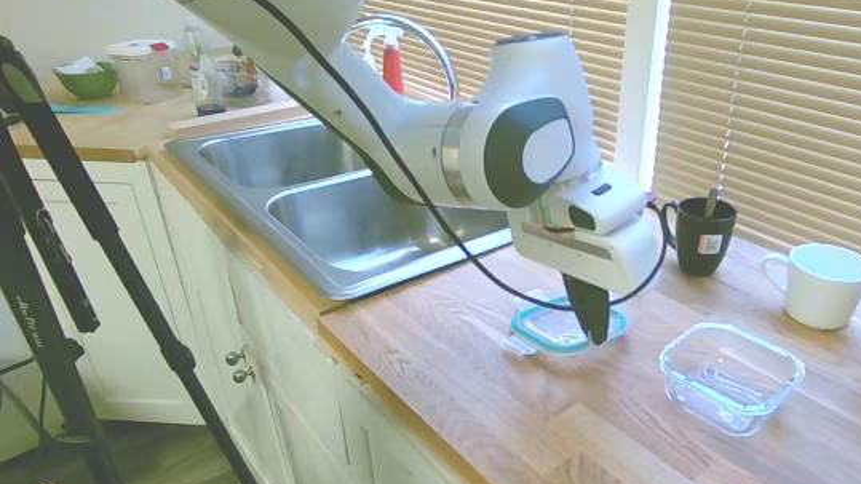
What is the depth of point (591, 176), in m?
0.599
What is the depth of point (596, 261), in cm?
62.9
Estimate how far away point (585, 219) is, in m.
0.582
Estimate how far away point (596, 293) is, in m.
0.682
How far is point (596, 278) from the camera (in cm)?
64.5
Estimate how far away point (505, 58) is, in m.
0.535
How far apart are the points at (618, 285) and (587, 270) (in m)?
0.045
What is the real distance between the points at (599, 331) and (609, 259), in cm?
13.4
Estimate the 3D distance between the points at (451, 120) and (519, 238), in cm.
23.6
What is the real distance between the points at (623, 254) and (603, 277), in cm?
5.9
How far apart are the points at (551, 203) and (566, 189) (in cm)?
1.9
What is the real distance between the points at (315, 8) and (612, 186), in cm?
32.6
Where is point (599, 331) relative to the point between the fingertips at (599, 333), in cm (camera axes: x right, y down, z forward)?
-0.2, -0.3, -1.6
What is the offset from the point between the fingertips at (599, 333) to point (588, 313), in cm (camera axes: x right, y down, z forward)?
-1.6, -2.4, -2.5
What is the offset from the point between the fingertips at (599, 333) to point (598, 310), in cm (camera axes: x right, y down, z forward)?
-0.7, -2.8, -3.6
